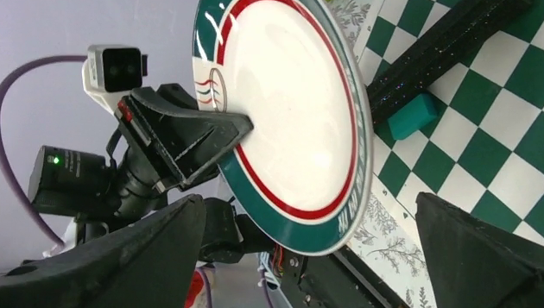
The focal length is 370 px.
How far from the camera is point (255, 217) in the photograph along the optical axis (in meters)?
0.314

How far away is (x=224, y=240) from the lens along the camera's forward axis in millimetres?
524

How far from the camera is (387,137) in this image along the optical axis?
39.6 centimetres

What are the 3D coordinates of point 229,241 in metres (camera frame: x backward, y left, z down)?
(-0.527, 0.058, 0.121)

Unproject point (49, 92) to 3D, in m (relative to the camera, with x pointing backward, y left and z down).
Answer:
(-0.701, 0.391, -0.109)

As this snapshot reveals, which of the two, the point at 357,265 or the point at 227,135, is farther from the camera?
the point at 357,265

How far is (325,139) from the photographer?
0.230m

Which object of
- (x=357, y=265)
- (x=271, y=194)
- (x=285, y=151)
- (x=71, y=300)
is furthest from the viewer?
(x=357, y=265)

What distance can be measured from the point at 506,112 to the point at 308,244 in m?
0.187

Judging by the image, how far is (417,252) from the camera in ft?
1.158

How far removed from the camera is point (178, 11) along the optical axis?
73.1 cm

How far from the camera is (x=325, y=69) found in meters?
0.207

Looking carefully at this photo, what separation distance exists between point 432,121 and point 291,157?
15.9 centimetres

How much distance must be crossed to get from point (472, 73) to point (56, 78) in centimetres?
67.9

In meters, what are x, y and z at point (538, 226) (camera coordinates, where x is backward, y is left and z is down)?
(-0.251, -0.194, 0.053)

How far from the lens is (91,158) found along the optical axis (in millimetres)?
383

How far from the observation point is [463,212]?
0.110m

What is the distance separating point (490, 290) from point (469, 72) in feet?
0.906

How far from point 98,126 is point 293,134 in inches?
23.74

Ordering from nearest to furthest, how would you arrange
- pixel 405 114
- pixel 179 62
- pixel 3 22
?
1. pixel 405 114
2. pixel 3 22
3. pixel 179 62

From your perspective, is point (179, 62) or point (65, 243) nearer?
point (65, 243)

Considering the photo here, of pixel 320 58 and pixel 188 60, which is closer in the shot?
pixel 320 58

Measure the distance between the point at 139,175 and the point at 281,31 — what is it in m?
0.212
